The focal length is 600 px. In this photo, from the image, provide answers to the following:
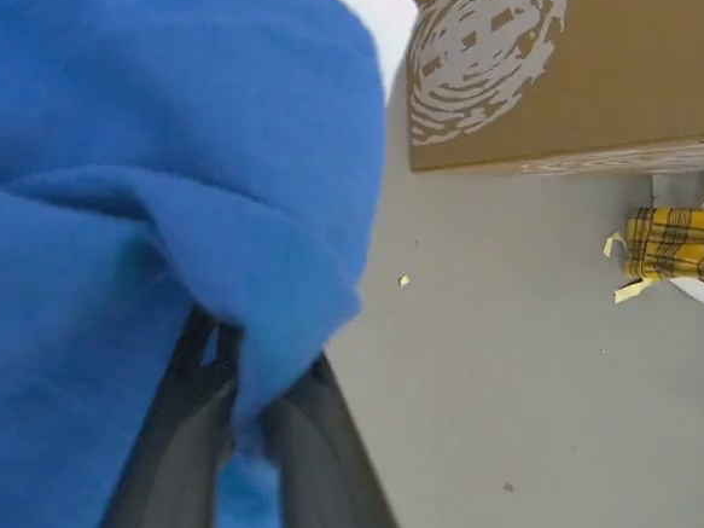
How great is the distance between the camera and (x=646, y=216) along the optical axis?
1029 mm

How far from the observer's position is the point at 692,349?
3.729ft

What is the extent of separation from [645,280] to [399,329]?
1.708 feet

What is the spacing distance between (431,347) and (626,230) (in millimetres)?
458

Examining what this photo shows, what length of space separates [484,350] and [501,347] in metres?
0.034

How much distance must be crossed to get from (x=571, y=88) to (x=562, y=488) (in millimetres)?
578

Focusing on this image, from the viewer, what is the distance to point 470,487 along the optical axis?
0.791 meters

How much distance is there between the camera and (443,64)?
2.203 feet

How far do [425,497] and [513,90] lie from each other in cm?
46.6

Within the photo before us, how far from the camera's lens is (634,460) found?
101.5 centimetres

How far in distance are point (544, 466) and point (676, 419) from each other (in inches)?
13.58

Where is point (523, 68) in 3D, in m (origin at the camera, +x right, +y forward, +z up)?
(0.166, 0.608, 0.193)

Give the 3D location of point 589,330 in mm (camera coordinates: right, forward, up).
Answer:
(342, 958, -95)

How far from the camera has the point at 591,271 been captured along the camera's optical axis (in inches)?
37.76

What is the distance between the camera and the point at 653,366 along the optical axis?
106.4 cm

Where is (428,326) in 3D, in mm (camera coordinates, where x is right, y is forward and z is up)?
(86, 746, -74)

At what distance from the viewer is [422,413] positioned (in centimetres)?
74.3

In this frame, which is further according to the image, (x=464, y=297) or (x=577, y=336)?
(x=577, y=336)

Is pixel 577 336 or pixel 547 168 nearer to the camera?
pixel 547 168

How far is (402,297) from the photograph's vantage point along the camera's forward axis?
71.9 centimetres

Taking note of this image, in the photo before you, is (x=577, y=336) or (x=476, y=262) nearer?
(x=476, y=262)
